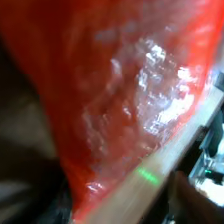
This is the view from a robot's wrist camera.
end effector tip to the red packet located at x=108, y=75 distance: 5.4 cm
